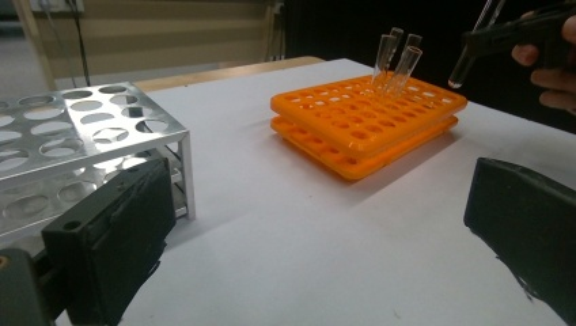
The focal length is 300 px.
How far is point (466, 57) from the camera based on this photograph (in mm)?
312

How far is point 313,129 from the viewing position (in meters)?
0.275

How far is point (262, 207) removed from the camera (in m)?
0.242

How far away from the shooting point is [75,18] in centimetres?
121.3

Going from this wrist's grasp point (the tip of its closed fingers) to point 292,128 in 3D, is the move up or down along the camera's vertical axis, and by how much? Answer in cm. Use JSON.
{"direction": "up", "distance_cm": 3.9}

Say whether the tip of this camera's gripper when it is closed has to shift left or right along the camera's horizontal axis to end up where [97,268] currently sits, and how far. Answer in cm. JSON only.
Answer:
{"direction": "left", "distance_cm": 4.7}

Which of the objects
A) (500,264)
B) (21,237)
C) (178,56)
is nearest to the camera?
(21,237)

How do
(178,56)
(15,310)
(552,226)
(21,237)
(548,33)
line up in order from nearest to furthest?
(15,310) → (552,226) → (21,237) → (548,33) → (178,56)

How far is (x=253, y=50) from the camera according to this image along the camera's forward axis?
73.57 inches

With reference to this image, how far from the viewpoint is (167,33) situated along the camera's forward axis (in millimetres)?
1490

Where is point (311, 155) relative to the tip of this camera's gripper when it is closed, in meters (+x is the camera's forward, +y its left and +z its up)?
(0.179, -0.014, 0.009)

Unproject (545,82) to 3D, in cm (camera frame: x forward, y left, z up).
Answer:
(31.3, -27.5, 8.6)

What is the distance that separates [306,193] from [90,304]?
21.2 cm

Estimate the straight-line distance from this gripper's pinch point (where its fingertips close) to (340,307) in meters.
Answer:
0.109

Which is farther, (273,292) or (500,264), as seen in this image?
(500,264)

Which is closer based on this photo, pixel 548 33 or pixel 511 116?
pixel 548 33

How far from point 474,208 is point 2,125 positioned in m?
0.234

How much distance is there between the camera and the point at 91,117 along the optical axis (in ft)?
0.601

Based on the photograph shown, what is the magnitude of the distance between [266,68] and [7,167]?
53.2 cm

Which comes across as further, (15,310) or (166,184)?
(166,184)

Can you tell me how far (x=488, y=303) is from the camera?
190 millimetres

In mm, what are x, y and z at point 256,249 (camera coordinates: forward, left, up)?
(205, 22, -60)

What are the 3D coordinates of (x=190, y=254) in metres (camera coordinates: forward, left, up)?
(0.195, 0.064, -0.061)

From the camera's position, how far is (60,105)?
0.192 metres

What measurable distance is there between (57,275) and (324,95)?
0.308 m

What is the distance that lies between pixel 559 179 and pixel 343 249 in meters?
0.293

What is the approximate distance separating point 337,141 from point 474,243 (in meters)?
0.137
